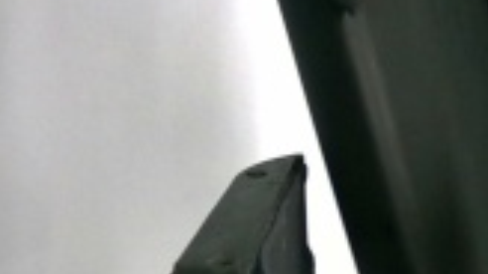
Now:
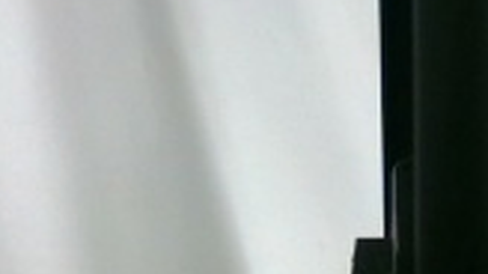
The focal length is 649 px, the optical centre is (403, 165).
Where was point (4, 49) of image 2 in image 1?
out of view
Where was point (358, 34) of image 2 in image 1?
out of view
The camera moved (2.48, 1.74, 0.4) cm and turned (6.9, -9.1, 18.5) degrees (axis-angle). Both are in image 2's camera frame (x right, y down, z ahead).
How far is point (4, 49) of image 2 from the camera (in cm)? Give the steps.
In image 1: out of view, so can't triangulate
Estimated depth ~ 18.9 cm
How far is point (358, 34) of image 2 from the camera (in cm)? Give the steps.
In image 1: out of view, so can't triangulate
Estimated depth ~ 35.6 cm
